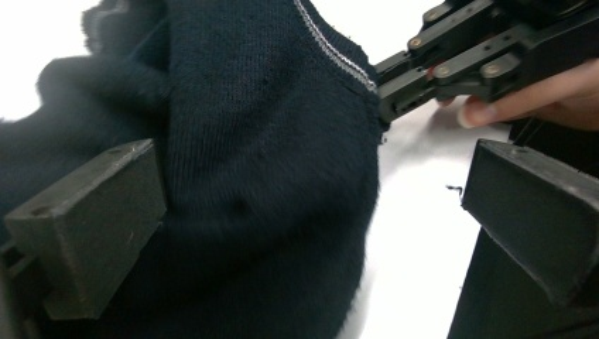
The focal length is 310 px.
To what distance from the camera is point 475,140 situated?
0.22m

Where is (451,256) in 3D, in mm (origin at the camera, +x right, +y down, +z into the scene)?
(86, 49, 174)

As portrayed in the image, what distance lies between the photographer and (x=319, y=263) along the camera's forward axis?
0.12 metres

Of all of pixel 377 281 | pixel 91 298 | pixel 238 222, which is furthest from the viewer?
pixel 377 281

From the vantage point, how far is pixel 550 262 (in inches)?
2.56

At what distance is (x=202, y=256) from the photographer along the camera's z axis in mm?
106

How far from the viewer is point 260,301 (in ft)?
0.39

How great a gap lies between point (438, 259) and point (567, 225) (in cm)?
12.2

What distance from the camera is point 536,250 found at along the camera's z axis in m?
0.07

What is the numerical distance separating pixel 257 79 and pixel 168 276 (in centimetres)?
7.6

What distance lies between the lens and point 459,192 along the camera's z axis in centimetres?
19.4

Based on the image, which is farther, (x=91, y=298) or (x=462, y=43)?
(x=462, y=43)

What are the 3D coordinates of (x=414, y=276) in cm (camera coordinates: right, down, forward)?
(6.4, 5.9, 17.0)

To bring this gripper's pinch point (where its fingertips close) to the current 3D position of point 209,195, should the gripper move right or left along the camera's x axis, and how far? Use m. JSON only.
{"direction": "left", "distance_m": 0.037}

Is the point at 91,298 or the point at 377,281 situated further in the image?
the point at 377,281

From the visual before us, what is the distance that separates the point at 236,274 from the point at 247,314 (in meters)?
0.02

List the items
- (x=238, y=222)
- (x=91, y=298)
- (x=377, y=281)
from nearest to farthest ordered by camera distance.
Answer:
(x=91, y=298)
(x=238, y=222)
(x=377, y=281)

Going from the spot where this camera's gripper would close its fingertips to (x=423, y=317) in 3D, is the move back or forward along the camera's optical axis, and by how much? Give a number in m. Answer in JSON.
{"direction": "forward", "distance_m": 0.052}

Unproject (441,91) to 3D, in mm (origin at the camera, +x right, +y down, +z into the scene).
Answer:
(88, -49, 189)

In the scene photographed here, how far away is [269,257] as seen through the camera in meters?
0.12

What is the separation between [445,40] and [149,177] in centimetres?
19.1

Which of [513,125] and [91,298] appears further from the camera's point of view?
[513,125]

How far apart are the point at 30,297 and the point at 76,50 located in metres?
0.25

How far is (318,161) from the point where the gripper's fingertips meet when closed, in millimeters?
11

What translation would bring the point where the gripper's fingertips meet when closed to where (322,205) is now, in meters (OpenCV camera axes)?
(0.004, 0.018, 0.011)

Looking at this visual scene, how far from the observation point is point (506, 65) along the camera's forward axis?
0.17 m

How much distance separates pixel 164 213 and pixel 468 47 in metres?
0.20
